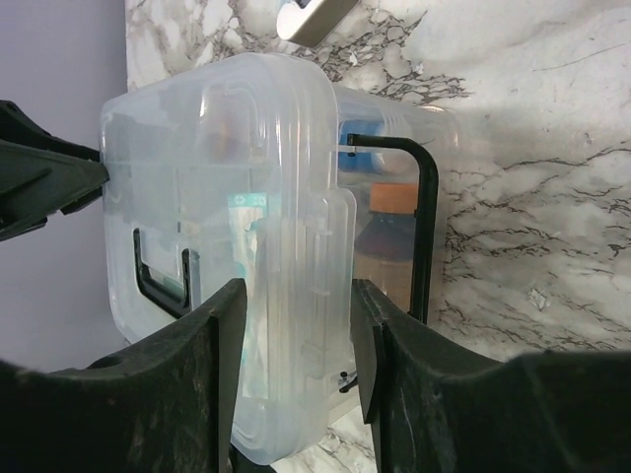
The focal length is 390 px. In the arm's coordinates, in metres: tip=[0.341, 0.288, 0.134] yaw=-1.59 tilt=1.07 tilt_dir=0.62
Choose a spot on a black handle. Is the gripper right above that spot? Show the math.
Black handle: at (175, 305)
Going straight down, the gripper lands at: (299, 285)
Gap right in the picture ≈ -0.085 m
Gap up in the picture ≈ -0.023 m
Picture right, in the arm's axes = (cos(yaw), sin(yaw)) = (cos(-1.59), sin(-1.59)) = (-0.019, -1.000)
Picture up, in the arm's axes = (-sin(yaw), cos(yaw)) = (1.000, -0.019)
Move = gap right · picture right + gap up · picture up = -0.085 · (-0.019, -1.000) + (-0.023) · (1.000, -0.019) = (-0.021, 0.085) m
Goal = tip + move = (0.341, 0.288) + (-0.021, 0.085) = (0.320, 0.373) m
Distance to move = √((-0.021)² + 0.085²) = 0.088 m
Lined up (within 0.02 m)? 0.088 ≥ 0.02, so no
